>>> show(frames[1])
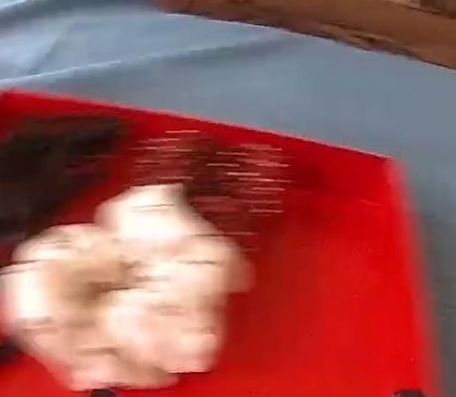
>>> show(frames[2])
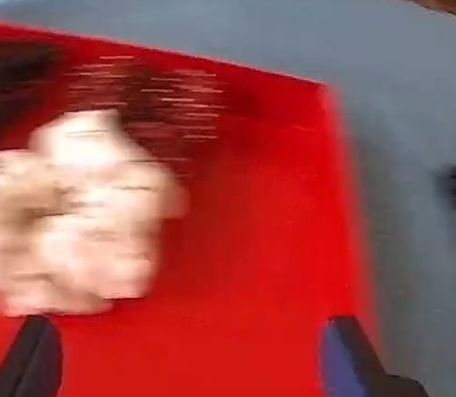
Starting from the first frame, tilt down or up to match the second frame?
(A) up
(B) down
(B) down
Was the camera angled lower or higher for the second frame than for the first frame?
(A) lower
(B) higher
(A) lower
